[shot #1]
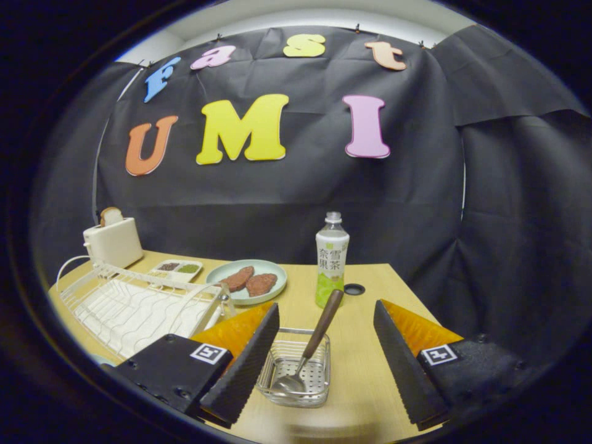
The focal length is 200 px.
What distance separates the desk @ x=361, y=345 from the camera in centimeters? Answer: around 24 centimeters
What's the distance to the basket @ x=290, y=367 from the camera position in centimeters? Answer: around 20 centimeters
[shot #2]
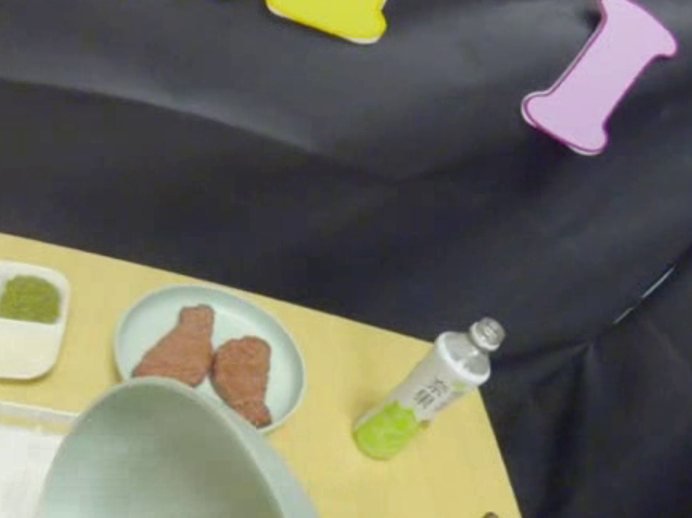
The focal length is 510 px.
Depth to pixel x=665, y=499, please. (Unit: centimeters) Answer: around 69 centimeters
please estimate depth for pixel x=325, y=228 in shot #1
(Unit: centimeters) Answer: around 34 centimeters
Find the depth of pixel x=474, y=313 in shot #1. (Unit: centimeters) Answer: around 43 centimeters
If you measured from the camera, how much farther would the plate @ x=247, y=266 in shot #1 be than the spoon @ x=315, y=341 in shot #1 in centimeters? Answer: around 38 centimeters
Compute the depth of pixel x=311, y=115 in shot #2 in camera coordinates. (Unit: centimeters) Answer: around 63 centimeters
